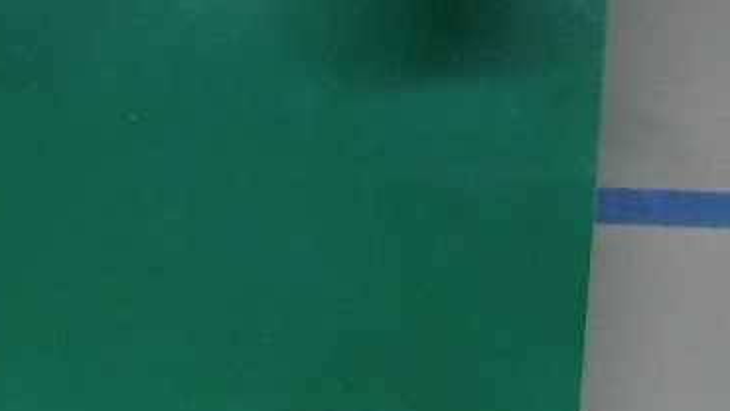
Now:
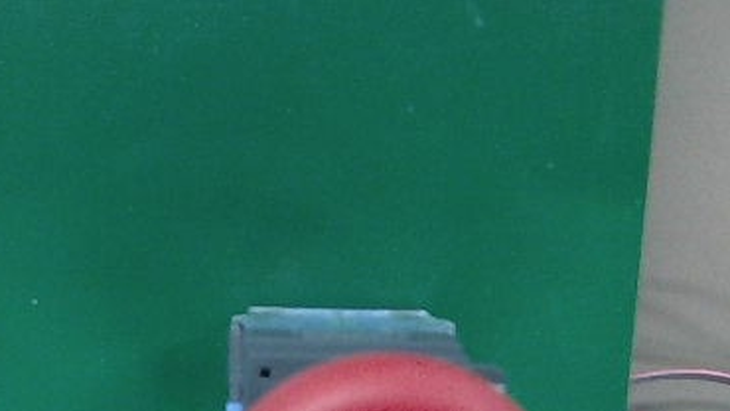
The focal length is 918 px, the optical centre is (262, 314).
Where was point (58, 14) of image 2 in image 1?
out of view
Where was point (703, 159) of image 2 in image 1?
out of view
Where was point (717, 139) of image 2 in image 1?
out of view
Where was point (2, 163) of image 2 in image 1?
out of view
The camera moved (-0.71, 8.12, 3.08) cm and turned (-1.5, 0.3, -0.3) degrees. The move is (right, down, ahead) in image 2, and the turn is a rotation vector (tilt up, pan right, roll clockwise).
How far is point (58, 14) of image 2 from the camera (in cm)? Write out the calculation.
Same point in image 1: out of view, so can't triangulate
Depth ≈ 15.4 cm
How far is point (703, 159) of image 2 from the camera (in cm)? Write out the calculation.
Same point in image 1: out of view, so can't triangulate
Depth ≈ 23.2 cm
